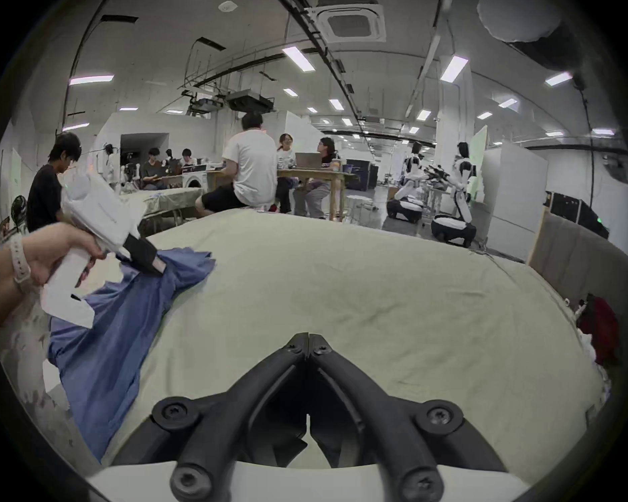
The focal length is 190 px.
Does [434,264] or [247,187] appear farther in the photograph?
[247,187]

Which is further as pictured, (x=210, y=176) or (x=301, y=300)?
(x=210, y=176)

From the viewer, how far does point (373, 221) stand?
317.8 cm

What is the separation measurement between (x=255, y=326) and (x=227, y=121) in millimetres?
8144

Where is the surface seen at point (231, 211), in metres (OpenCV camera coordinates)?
(-0.529, -0.253, 1.132)

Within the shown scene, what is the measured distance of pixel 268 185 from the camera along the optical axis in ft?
4.97

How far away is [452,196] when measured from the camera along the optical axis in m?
2.33

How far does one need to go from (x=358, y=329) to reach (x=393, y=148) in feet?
26.06

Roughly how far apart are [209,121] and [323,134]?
15.935ft

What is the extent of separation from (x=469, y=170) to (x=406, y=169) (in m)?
1.35

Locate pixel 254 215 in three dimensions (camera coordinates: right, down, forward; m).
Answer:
(-0.347, -0.208, 1.065)

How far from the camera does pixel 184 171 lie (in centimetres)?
219.6

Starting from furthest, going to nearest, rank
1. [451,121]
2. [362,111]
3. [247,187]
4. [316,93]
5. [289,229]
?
[362,111]
[316,93]
[451,121]
[247,187]
[289,229]

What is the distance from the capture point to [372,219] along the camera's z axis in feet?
10.91

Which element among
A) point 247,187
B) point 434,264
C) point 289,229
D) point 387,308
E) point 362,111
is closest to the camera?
point 387,308

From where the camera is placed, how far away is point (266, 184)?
58.80 inches

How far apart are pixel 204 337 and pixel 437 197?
3.94 metres

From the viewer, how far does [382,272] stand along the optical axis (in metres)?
0.54

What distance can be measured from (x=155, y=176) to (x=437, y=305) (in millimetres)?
3922

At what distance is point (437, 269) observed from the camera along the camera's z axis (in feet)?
1.89

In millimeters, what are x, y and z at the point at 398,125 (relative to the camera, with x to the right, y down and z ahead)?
(3441, -5123, 6204)

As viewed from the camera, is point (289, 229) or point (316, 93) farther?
point (316, 93)

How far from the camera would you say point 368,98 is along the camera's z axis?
5.54 metres
